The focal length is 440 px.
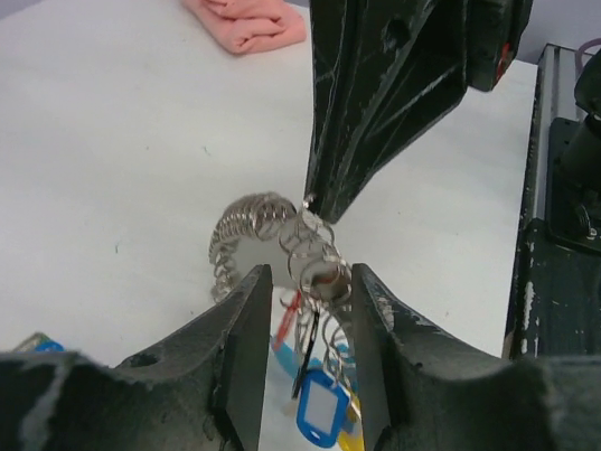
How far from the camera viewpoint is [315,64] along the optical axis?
149 mm

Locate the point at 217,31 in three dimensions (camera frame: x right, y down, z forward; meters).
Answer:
(-0.109, -0.255, 0.573)

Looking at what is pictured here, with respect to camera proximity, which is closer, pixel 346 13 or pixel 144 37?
pixel 346 13

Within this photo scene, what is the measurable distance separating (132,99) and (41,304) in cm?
26.3

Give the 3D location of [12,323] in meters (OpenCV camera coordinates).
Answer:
(-0.202, 0.069, 0.313)

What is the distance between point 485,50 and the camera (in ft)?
0.500

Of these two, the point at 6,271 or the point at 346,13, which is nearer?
the point at 346,13

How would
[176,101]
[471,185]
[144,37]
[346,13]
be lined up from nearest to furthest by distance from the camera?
[346,13] → [471,185] → [176,101] → [144,37]

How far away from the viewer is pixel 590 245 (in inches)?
14.46

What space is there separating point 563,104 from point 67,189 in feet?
1.852

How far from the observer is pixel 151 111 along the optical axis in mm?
482

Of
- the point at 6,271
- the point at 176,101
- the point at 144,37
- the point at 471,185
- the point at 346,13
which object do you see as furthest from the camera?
the point at 144,37

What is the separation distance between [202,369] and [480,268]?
338 mm

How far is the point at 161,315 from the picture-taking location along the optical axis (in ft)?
1.056

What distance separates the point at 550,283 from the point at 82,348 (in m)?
0.359

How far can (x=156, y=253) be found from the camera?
35.7 cm

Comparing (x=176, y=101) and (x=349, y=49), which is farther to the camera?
(x=176, y=101)

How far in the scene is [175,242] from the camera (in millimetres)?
366

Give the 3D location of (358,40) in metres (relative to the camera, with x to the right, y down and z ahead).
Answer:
(0.018, -0.058, 0.135)

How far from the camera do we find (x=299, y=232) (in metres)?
0.176

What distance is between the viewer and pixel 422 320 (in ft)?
0.309

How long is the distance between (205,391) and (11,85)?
1.884 ft

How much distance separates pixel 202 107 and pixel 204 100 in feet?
0.051
